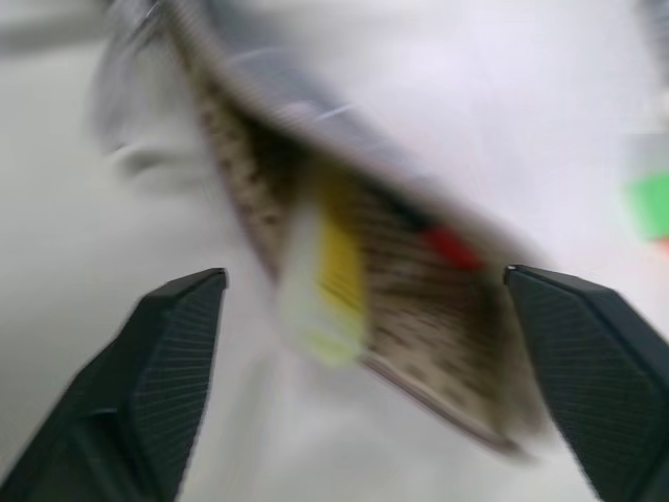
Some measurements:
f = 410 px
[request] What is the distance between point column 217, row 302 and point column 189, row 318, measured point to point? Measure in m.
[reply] Somewhere around 0.019 metres.
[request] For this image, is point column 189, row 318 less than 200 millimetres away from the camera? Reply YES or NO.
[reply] YES
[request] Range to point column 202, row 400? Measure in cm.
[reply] The depth is 8.4 centimetres.
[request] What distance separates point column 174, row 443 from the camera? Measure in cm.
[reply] I'd estimate 6.9 centimetres.
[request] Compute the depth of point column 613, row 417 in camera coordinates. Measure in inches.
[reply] About 2.6 inches.
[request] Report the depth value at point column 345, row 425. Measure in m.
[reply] Approximately 0.179 metres.
